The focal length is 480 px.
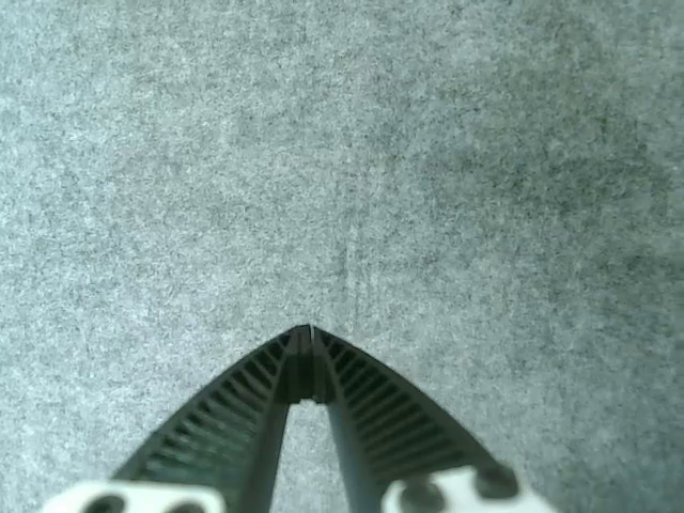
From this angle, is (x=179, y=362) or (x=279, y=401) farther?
(x=179, y=362)

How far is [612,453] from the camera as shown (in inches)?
8.91

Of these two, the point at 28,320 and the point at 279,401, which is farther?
the point at 28,320

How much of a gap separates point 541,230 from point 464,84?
0.076m

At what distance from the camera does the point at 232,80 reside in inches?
9.32

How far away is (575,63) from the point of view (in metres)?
0.215

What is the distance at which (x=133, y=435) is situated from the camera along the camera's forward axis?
10.17 inches

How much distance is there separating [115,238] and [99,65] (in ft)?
0.288

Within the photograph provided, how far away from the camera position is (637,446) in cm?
22.5

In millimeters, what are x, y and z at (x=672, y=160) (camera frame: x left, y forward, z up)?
(-147, 213, 43)

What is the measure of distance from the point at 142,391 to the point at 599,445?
228 mm

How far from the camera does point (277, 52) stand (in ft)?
0.764

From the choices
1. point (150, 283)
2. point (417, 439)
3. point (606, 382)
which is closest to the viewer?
point (417, 439)

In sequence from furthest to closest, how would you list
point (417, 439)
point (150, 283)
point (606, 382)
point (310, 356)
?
1. point (150, 283)
2. point (606, 382)
3. point (310, 356)
4. point (417, 439)

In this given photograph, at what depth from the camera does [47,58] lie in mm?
249

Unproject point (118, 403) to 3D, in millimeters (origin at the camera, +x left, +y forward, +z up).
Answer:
(118, 258, -77)

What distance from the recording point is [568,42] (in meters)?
0.215

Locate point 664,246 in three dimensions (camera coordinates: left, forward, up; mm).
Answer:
(-145, 217, 5)

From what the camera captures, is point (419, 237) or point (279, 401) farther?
point (419, 237)

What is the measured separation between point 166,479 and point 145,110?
0.693 ft

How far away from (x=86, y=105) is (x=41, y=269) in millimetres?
90

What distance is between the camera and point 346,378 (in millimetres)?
109

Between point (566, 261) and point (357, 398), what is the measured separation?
160 mm
